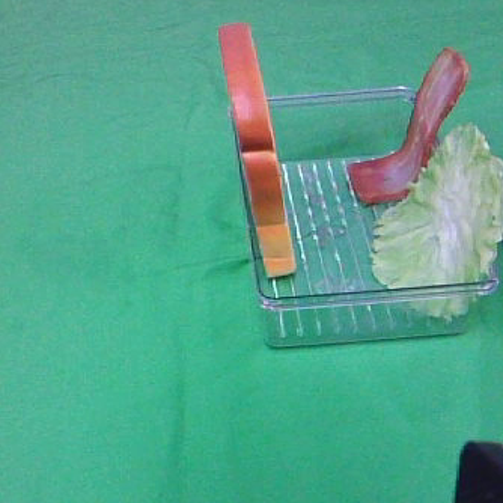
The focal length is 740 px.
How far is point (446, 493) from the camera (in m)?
0.380
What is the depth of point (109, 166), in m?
0.558
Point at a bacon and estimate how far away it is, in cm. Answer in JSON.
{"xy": [384, 178], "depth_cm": 53.2}
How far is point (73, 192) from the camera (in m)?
0.540
